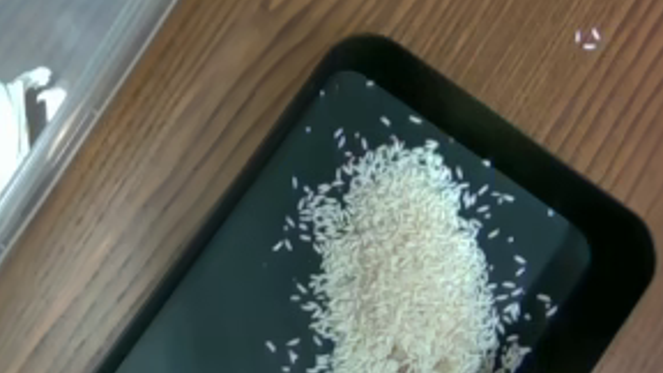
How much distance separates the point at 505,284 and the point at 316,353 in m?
0.105

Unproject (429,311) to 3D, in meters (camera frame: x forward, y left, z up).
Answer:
(0.409, -0.048, -0.064)

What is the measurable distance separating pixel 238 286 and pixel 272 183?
0.057 m

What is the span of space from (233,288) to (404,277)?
89 millimetres

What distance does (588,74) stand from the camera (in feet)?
1.430

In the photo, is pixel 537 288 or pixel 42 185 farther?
pixel 537 288

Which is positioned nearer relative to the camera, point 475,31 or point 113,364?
point 113,364

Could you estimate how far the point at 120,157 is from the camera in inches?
15.13

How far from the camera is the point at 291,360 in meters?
0.395

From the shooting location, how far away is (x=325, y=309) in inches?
15.72

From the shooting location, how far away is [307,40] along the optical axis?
40.7 centimetres

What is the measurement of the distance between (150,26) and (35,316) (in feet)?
0.544

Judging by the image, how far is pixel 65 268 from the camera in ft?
1.233

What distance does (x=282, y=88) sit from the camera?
403 mm

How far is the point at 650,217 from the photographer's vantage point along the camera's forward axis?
0.438m

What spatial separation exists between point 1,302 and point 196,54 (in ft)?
0.550

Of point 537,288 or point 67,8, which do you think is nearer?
point 67,8

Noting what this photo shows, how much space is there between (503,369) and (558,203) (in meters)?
0.090

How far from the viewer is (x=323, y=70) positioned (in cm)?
39.7

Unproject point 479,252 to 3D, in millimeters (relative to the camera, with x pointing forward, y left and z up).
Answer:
(416, -74, -33)

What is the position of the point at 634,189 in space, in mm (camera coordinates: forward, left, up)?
(437, -156, -1)
